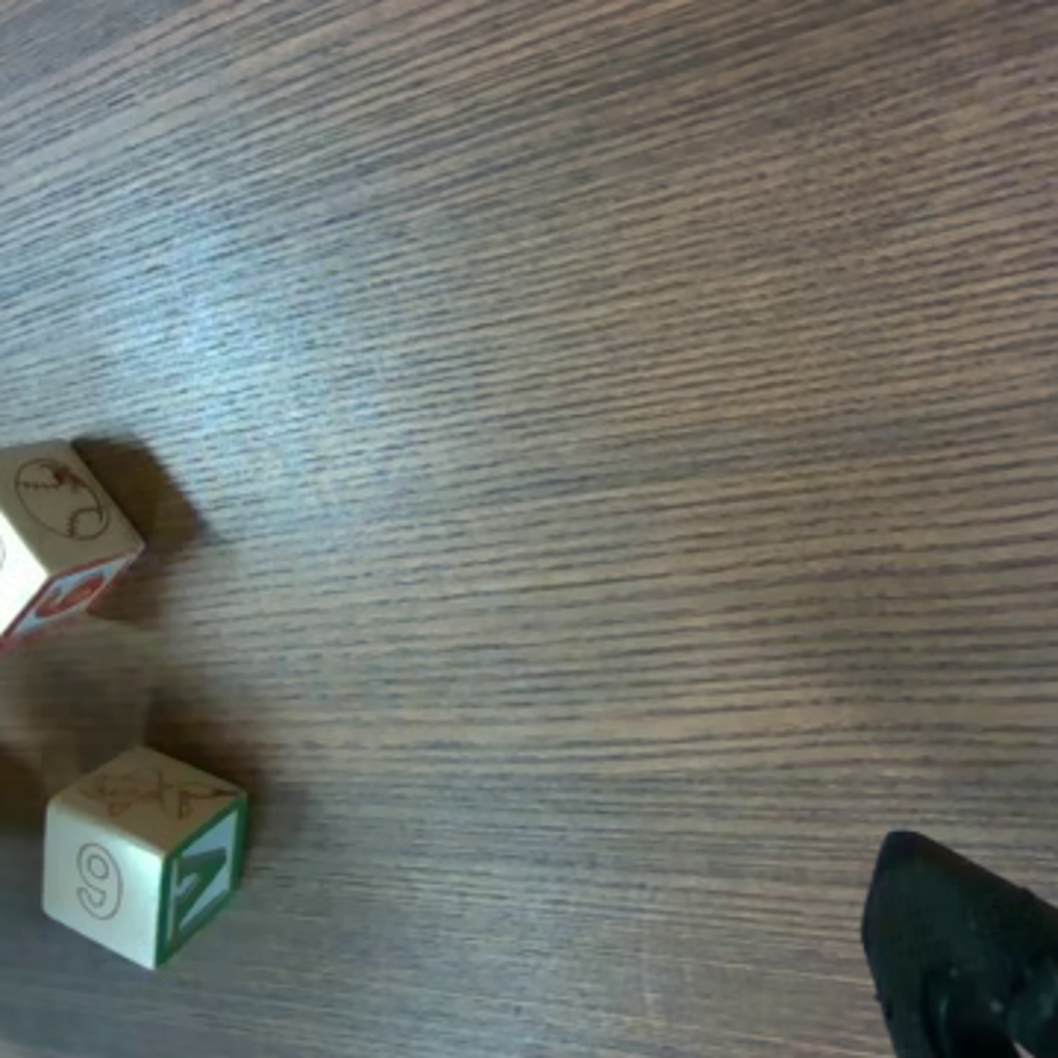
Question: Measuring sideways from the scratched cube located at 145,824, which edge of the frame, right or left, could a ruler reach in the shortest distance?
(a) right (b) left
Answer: (b)

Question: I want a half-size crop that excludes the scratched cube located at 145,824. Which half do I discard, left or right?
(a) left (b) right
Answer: (a)

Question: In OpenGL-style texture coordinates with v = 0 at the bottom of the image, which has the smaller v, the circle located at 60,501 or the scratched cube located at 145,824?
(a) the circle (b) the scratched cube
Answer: (b)

